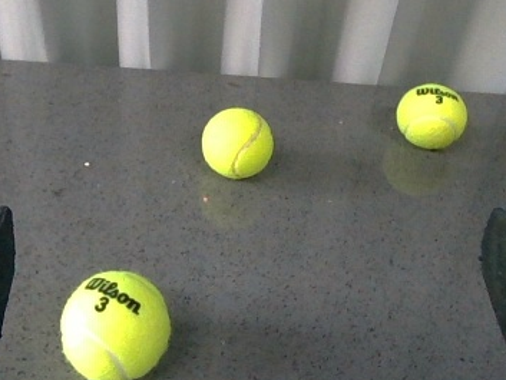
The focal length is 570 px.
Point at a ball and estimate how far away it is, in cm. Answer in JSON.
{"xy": [113, 317], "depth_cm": 33.7}
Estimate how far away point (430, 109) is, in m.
0.58
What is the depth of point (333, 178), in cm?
55.8
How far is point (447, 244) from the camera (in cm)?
48.5
